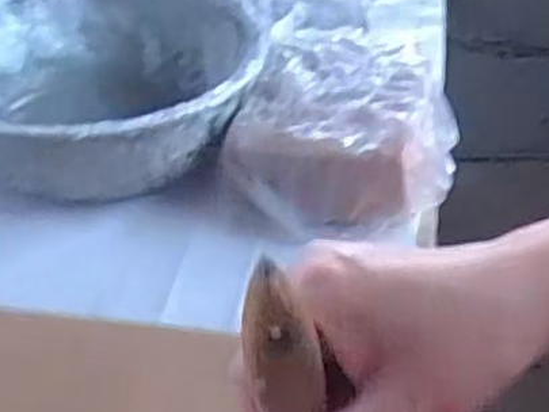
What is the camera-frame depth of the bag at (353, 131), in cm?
52.3
